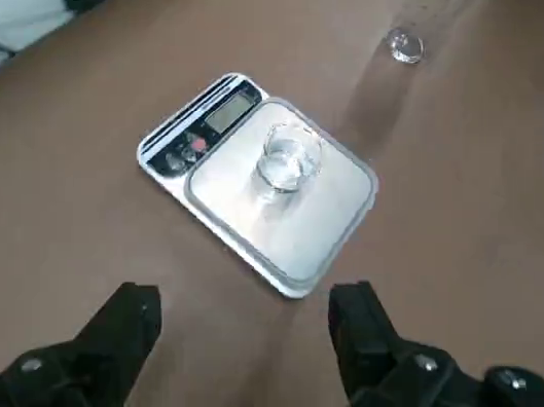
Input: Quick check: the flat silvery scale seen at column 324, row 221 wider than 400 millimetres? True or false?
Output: False
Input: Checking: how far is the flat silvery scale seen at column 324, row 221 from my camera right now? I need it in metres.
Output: Approx. 0.368 metres
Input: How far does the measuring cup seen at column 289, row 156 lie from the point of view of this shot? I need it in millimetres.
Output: Approx. 385 millimetres
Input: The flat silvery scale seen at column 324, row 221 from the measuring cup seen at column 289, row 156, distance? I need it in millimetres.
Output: Approx. 70 millimetres
